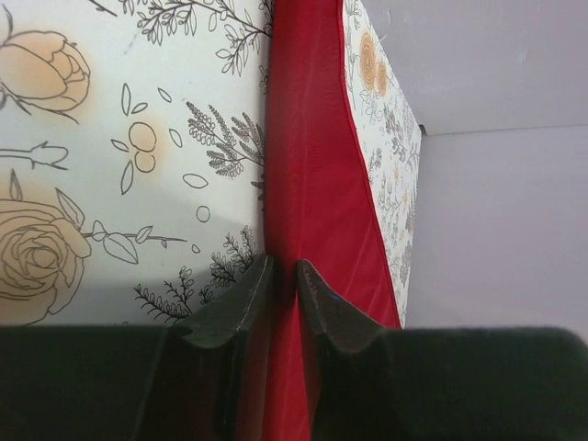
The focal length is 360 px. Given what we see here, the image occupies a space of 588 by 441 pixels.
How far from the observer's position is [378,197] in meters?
0.312

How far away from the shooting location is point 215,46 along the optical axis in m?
0.118

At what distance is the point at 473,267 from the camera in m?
0.483

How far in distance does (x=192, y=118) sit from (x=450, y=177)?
48.0 centimetres

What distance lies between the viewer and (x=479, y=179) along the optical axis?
0.495 m

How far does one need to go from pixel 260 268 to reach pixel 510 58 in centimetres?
33.3

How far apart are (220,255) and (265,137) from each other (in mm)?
53

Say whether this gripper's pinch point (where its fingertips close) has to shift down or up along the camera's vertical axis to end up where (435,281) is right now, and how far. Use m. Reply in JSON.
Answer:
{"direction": "down", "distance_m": 0.062}

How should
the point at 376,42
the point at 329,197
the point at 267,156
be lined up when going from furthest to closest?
1. the point at 376,42
2. the point at 329,197
3. the point at 267,156

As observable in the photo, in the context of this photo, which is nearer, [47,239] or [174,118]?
[47,239]

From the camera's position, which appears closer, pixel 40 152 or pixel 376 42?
pixel 40 152

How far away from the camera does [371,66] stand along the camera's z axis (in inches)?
10.70

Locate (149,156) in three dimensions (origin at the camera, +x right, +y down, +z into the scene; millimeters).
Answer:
(-38, -18, 98)

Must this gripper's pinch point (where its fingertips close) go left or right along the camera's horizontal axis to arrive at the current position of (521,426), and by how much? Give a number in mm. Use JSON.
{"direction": "right", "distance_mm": 20}

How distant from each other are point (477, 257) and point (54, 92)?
0.515 metres

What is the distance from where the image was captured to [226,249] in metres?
0.130

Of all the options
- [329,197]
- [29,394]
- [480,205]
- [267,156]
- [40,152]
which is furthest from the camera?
[480,205]

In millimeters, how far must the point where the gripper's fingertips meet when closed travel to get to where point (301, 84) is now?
81

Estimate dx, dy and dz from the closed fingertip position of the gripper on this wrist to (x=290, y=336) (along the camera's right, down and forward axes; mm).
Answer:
(3, 32, 9)

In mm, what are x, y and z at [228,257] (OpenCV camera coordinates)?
(-21, 12, 132)

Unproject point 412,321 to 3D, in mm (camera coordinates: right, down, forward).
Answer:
(177, 136, 503)

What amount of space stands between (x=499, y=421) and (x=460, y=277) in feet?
1.681

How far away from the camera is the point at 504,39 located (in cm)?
29.8

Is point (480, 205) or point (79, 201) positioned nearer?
point (79, 201)

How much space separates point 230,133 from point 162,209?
0.040 metres

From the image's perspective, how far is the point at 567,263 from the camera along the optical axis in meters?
0.438

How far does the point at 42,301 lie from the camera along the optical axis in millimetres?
76
